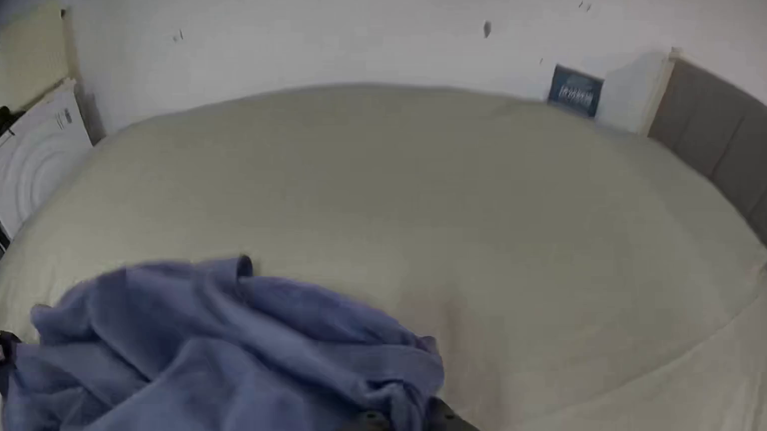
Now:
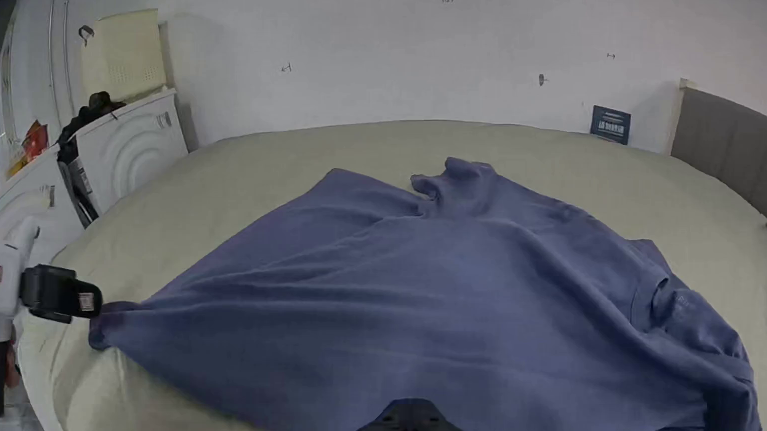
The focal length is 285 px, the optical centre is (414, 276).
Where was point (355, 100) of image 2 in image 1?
[253, 67]
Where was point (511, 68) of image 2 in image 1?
[448, 17]
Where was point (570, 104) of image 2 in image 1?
[526, 61]
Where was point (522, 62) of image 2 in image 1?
[463, 10]
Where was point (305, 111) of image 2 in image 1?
[201, 85]
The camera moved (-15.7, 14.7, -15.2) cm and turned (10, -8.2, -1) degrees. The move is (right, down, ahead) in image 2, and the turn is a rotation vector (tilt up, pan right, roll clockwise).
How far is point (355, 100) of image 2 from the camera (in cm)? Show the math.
In image 1: (253, 67)
Lens distortion: too large to triangulate
Depth ≈ 94.9 cm
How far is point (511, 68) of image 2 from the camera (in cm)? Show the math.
In image 1: (448, 17)
Lens distortion: too large to triangulate
Depth ≈ 79.5 cm
